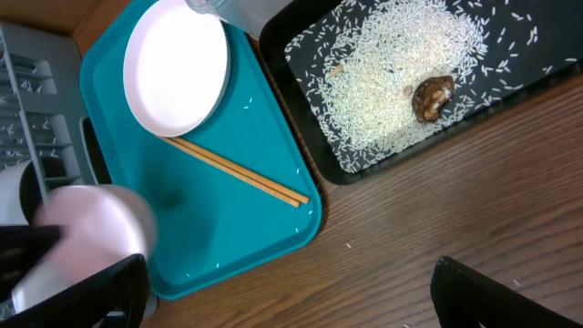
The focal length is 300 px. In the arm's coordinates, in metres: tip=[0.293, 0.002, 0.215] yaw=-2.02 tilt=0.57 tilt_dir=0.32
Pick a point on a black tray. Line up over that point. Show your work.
Black tray: pixel (563, 26)
Going straight down, the gripper lands at: (381, 191)
Gap right in the image ≈ 0.138 m
Gap up in the image ≈ 0.138 m
Image right, in the arm's axes = (cos(yaw), sin(yaw)) = (cos(-2.02), sin(-2.02)) = (-0.434, -0.901)
Image up, in the arm's axes = (-sin(yaw), cos(yaw)) = (0.901, -0.434)
Move = gap right × image right + gap up × image up = 0.138 × (-0.434, -0.901) + 0.138 × (0.901, -0.434) = (0.064, -0.184) m
Goal = tip + move = (0.293, 0.002) + (0.064, -0.184) = (0.357, -0.182) m
Distance to move = √(0.064² + (-0.184)²) = 0.195 m
Already lined up (within 0.02 m)? 0.195 ≥ 0.02, so no
